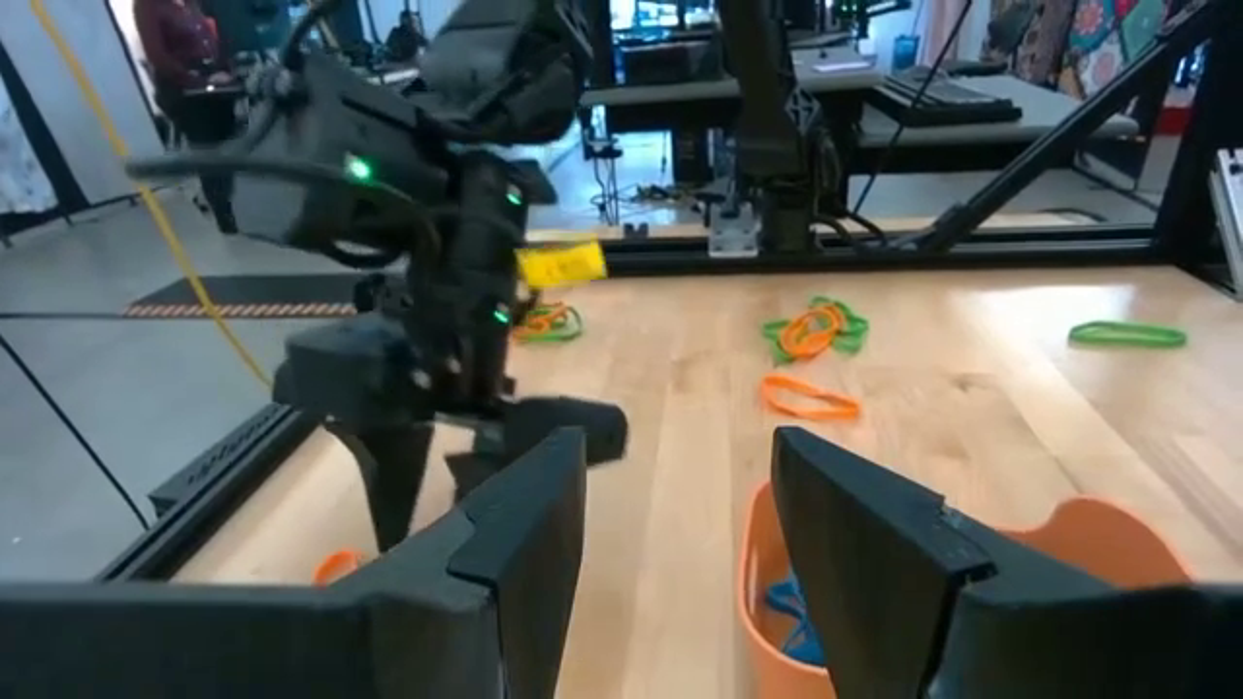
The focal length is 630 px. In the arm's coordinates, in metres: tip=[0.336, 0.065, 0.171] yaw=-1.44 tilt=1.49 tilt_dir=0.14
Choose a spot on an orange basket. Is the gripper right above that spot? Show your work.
Orange basket: at (1094, 534)
Going straight down, the gripper lands: below the image
Error right in the image ≈ 0.169 m
Error up in the image ≈ 0.110 m
Image right, in the arm's axes = (cos(yaw), sin(yaw)) = (cos(-1.44), sin(-1.44)) = (0.130, -0.991)
Image up, in the arm's axes = (-sin(yaw), cos(yaw)) = (0.991, 0.130)
Move = error right · image right + error up · image up = 0.169 · (0.130, -0.991) + 0.110 · (0.991, 0.130) = (0.131, -0.153) m
New position = tip + move = (0.336, 0.065) + (0.131, -0.153) = (0.467, -0.088) m
Length of the move = √(0.131² + (-0.153)²) = 0.201 m
Lined up (within 0.02 m)? 0.201 ≥ 0.02, so no
